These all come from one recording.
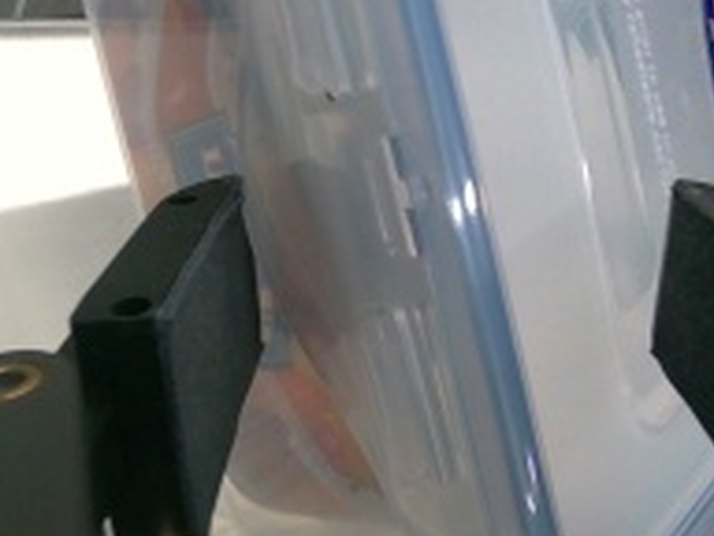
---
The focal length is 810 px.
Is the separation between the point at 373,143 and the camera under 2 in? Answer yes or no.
No

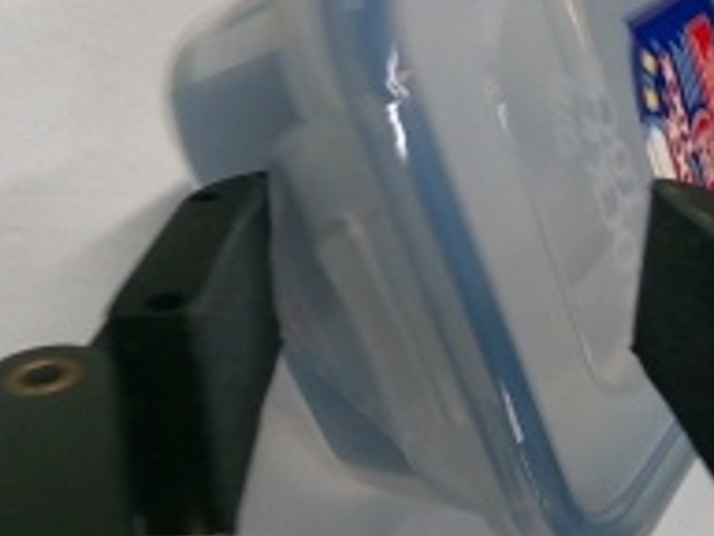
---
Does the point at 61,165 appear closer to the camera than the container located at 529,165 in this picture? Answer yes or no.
No

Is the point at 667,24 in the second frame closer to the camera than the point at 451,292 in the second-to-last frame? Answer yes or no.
No

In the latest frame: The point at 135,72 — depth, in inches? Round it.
6 in

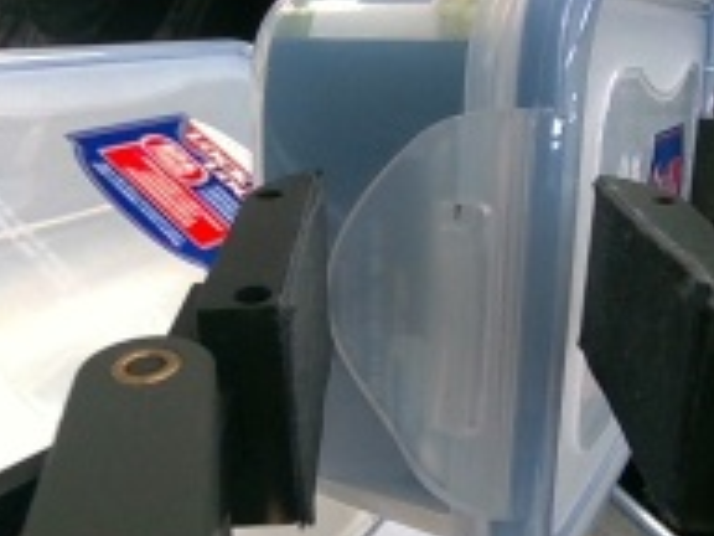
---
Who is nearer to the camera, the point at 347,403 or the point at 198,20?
The point at 347,403

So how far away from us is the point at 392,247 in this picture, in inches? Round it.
6 in

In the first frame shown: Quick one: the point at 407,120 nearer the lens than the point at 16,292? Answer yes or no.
Yes

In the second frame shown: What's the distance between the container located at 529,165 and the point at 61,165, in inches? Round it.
3 in

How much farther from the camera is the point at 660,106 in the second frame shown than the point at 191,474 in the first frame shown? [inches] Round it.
2 in

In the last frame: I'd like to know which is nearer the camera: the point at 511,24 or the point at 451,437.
The point at 511,24

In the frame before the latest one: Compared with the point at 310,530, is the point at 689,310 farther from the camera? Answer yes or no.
No

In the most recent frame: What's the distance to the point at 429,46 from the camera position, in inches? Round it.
5 in

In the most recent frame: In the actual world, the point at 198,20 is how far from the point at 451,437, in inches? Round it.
50 in

